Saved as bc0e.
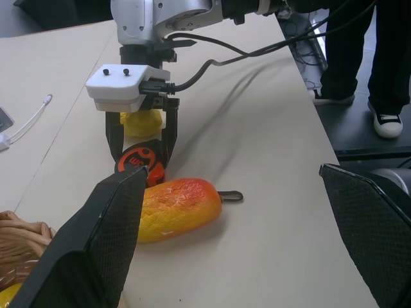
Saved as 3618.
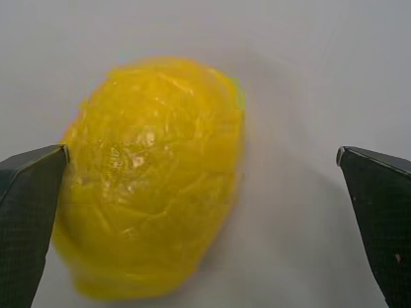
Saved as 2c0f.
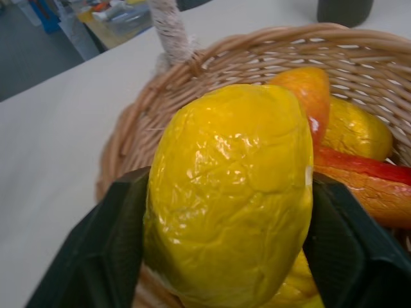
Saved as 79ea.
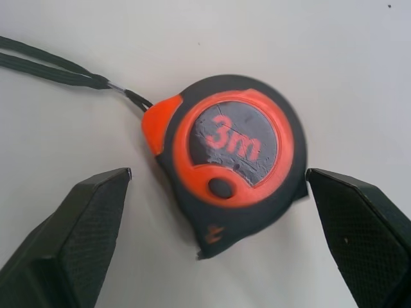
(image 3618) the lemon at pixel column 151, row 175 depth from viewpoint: 9.7 cm
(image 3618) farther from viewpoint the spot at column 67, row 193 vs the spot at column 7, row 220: The spot at column 67, row 193
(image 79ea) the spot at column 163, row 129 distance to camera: 9.1 cm
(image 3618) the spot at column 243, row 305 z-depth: 12.9 cm
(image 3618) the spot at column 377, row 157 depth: 9.1 cm
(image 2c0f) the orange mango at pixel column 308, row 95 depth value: 16.0 cm
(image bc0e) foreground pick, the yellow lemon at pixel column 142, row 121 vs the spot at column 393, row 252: The spot at column 393, row 252
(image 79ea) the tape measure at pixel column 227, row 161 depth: 8.8 cm
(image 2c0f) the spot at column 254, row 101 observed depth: 7.7 cm
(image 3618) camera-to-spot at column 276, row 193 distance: 13.4 cm
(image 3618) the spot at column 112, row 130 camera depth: 9.9 cm
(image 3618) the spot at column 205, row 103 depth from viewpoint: 10.4 cm
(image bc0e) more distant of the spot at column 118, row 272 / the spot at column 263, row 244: The spot at column 263, row 244
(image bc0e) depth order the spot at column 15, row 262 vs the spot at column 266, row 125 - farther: The spot at column 266, row 125
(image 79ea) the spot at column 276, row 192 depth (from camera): 9.1 cm
